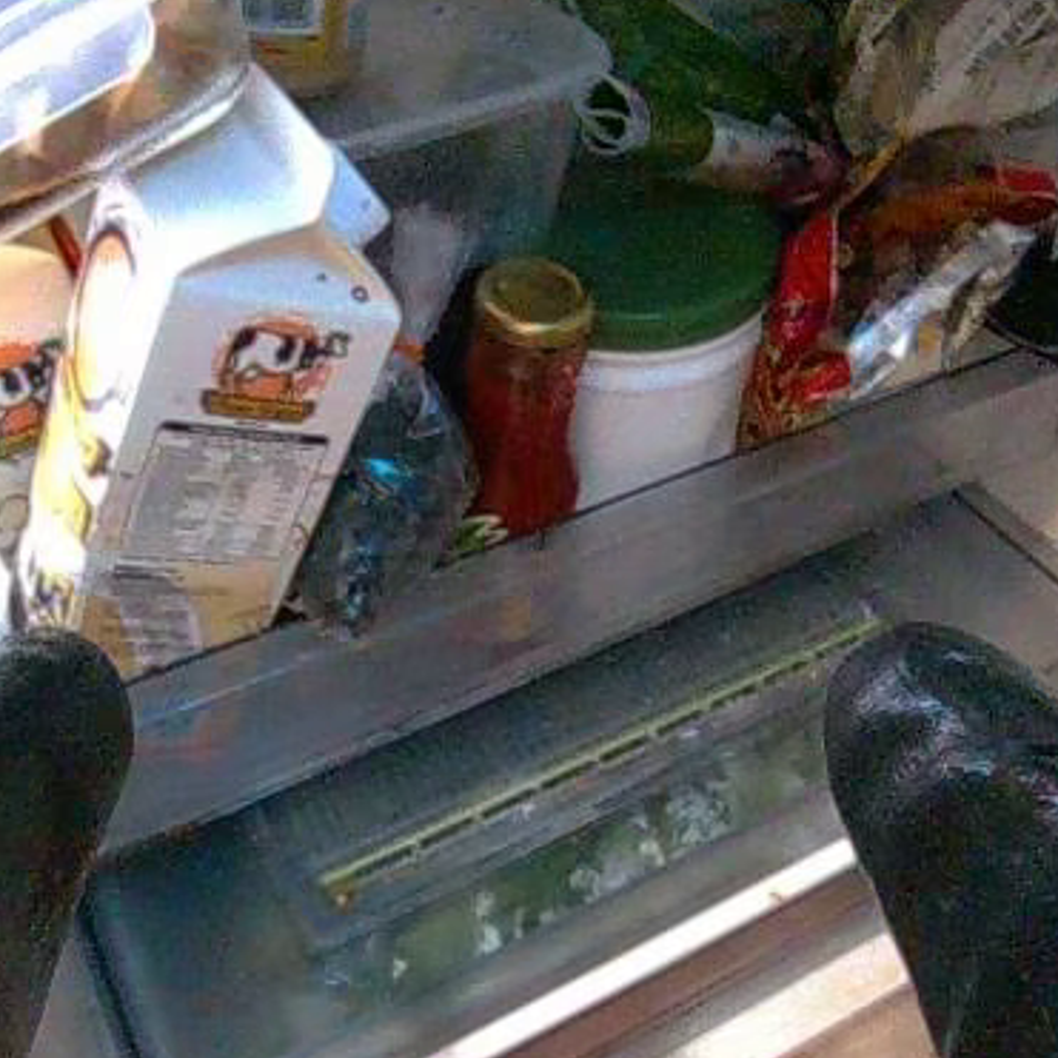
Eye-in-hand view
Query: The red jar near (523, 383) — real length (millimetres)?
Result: approx. 97 millimetres
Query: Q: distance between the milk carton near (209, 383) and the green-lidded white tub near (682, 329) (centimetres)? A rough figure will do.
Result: approx. 18 centimetres
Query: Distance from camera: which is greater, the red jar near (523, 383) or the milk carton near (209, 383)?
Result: the red jar
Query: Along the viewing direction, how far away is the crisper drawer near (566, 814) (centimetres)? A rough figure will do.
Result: approx. 48 centimetres
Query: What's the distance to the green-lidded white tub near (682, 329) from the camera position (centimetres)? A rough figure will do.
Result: approx. 40 centimetres
